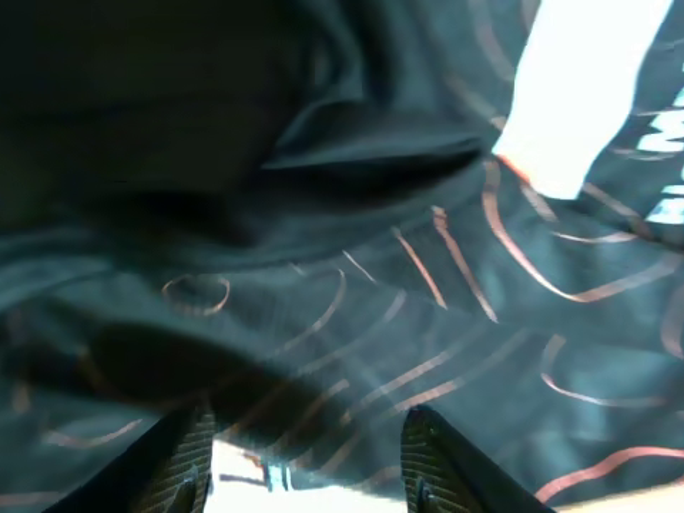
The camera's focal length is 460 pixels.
pixel (612,117) observed depth (m):
0.106
pixel (171,268) depth value (m):
0.101
camera-to-pixel (93,140) distance (m):
0.083
pixel (116,473) distance from viewpoint (m):
0.060
distance camera to pixel (677,230) (m):
0.129
